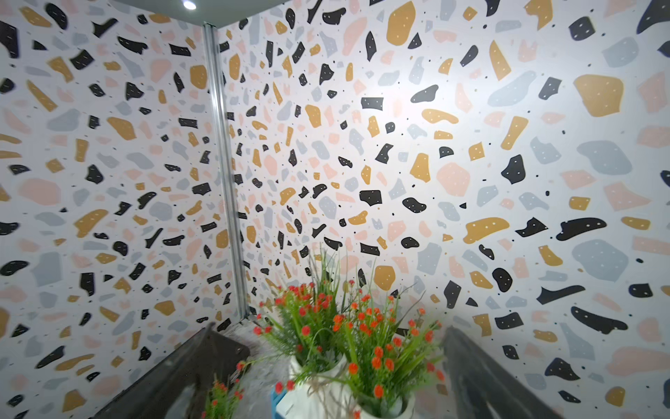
### how about the spot at pixel column 494, row 265, is it farther than 32 in from the camera
No

### how about the spot at pixel column 506, row 384, is it farther than 1.3 in from the camera
Yes

### how about the spot at pixel column 217, row 372, is it farther than 50 in from the camera
No

### how about the spot at pixel column 471, row 183, is it farther than 40 in from the camera
No

### how about the spot at pixel column 389, row 140, is it farther than 10 in from the camera
Yes

### how about the spot at pixel column 195, row 179, is it farther than 10 in from the camera
Yes

### how far away is the spot at pixel column 106, row 82 from the camera in this shot
Measure in inches.
22.0 in

